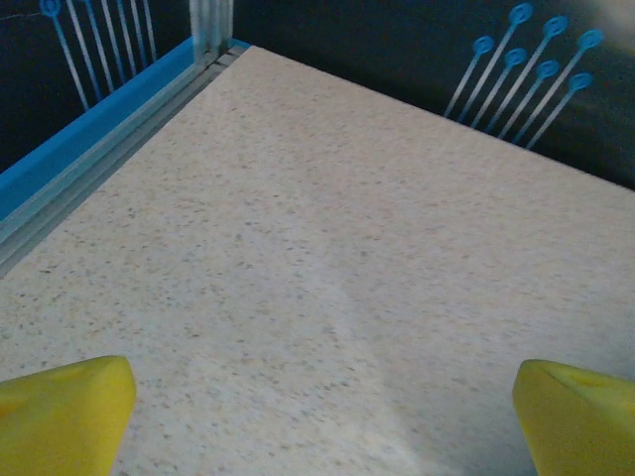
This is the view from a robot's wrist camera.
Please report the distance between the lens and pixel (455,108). It's roughly 48.1cm from the lens.
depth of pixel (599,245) Pixel (599,245) sits about 39.0cm away.
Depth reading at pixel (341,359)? I'd estimate 26.8cm.
